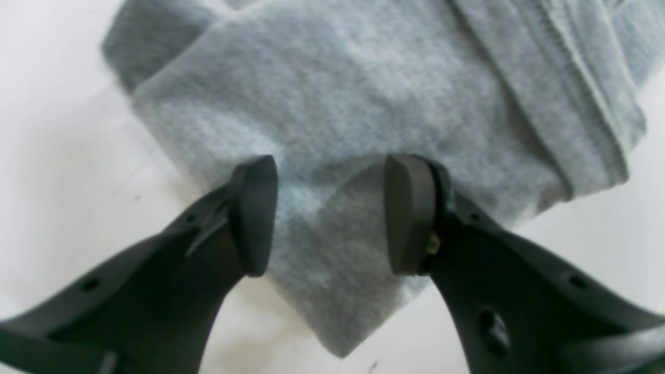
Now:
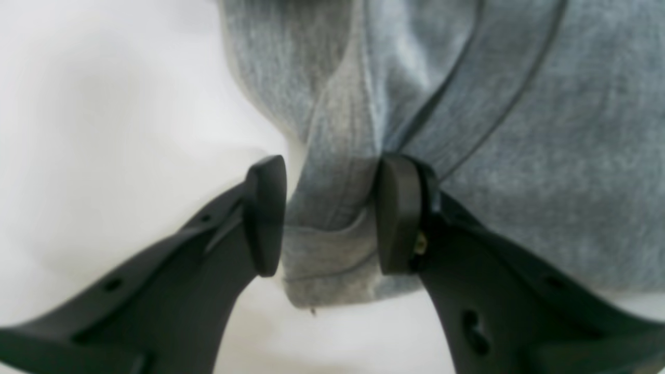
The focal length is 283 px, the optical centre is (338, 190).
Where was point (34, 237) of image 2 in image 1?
out of view
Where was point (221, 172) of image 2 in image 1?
[33, 261]
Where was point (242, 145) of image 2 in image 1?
[50, 232]
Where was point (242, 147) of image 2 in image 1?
[51, 234]
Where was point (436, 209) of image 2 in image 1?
on the gripper
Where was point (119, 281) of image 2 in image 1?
on the gripper
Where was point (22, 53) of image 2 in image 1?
out of view
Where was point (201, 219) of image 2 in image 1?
on the gripper
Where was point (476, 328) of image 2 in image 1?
on the gripper
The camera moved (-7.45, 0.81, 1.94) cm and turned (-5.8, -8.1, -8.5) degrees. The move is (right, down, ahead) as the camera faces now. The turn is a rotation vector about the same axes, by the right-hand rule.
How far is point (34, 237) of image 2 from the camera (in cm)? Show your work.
In image 1: out of view, so can't triangulate
Estimated depth ~ 15.7 cm
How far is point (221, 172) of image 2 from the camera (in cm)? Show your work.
In image 1: (33, 261)
Lens distortion: too large to triangulate
Estimated depth ~ 13.7 cm
